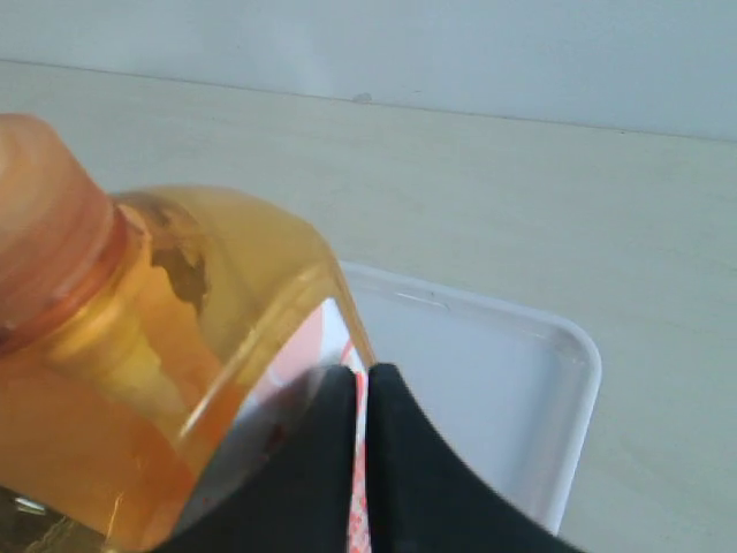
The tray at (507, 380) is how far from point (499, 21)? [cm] 24.8
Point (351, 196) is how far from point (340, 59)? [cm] 13.8
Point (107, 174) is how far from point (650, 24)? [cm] 46.3
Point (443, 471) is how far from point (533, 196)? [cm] 33.8
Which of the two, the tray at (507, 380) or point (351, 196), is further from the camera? point (351, 196)
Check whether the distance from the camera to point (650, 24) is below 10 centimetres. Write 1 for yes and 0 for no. 0
